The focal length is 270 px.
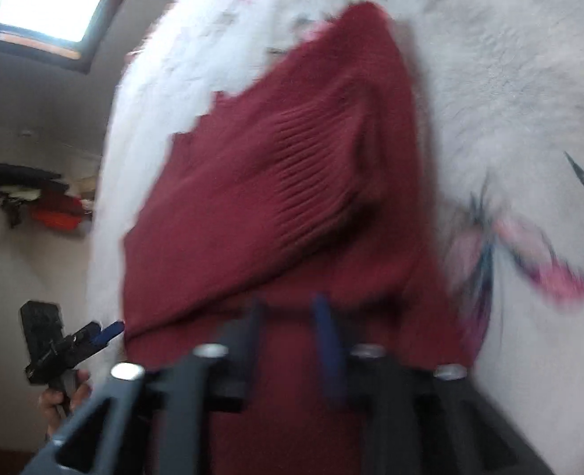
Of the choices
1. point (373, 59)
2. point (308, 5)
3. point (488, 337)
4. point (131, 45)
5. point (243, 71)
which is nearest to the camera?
point (488, 337)

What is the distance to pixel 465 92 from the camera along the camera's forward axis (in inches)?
4.97

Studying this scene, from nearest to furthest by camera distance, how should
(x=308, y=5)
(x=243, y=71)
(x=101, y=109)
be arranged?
(x=308, y=5) < (x=243, y=71) < (x=101, y=109)

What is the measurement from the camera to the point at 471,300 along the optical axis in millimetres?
121

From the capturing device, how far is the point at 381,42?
159mm

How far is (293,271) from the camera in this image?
6.64 inches

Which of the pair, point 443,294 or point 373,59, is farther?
point 373,59

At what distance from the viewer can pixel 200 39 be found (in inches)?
18.91

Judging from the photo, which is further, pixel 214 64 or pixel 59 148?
pixel 59 148

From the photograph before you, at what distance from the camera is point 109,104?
70.35 inches

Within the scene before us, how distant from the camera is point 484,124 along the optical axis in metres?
0.12

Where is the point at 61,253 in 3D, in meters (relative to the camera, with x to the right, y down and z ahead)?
(-2.189, 0.158, 1.956)

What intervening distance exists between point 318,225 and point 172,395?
112 millimetres

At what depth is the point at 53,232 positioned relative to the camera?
1.92 metres

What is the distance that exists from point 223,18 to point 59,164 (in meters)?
2.75

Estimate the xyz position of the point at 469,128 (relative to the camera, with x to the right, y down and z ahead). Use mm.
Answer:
(102, -62, 127)

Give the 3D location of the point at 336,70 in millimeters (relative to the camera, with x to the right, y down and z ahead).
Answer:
(32, -121, 174)

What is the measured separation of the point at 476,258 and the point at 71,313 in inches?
113.21

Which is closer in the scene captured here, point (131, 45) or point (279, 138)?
point (279, 138)

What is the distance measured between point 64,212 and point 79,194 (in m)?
0.24

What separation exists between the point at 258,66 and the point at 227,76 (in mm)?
80

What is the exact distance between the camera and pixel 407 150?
0.483 feet

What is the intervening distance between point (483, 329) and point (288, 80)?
0.728ft
